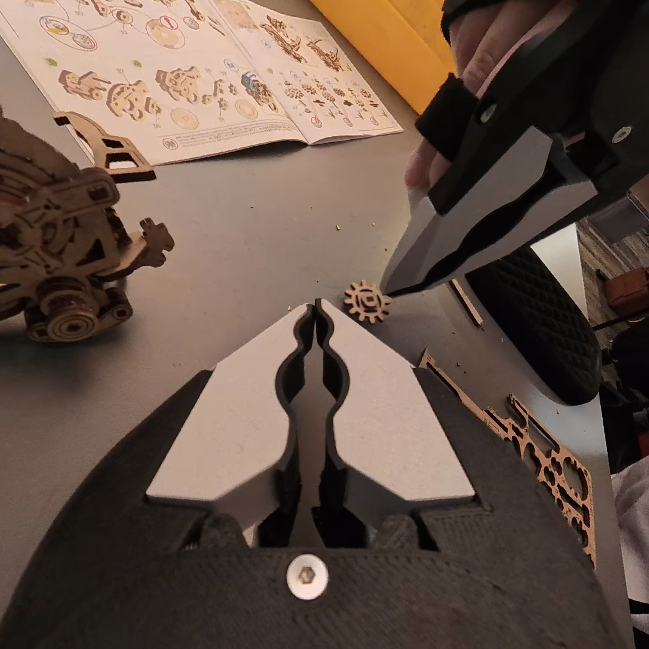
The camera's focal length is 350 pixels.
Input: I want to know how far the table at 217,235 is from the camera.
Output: 18.2 cm
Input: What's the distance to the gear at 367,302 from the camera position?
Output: 21.6 cm
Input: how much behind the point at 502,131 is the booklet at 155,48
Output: 9.0 cm
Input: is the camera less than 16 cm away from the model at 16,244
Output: yes
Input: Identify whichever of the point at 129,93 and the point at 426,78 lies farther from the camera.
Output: the point at 426,78
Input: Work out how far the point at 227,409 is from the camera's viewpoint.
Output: 8.2 cm
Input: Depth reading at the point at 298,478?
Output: 14.8 cm
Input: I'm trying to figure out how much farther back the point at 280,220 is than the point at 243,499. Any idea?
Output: 14.8 cm
